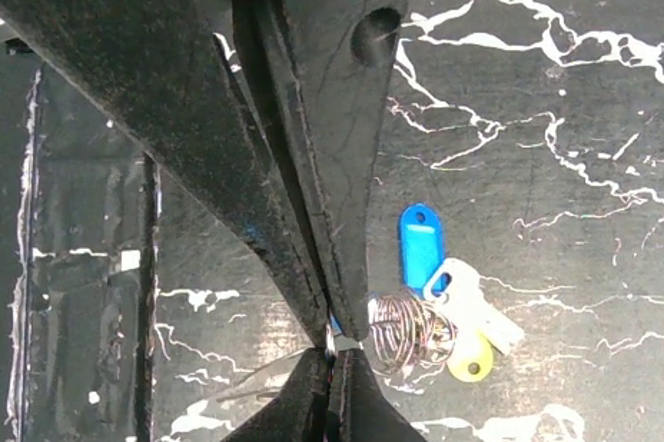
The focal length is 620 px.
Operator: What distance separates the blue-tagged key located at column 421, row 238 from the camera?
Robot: 30.0 cm
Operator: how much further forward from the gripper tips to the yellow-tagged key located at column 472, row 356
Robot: 8.6 cm
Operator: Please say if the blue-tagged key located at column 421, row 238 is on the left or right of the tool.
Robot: right
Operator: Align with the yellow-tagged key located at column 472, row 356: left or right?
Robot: right
